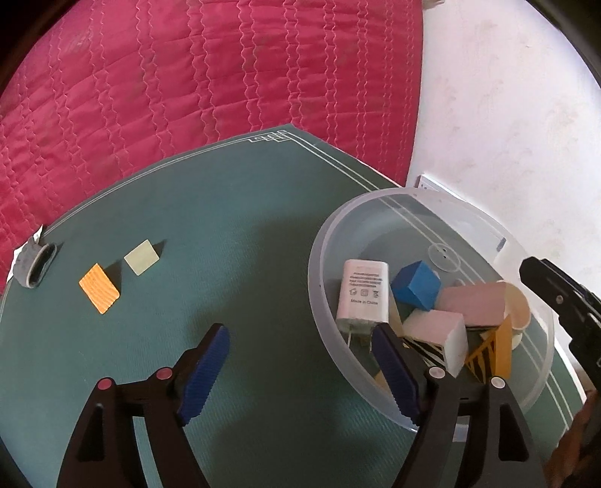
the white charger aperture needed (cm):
3
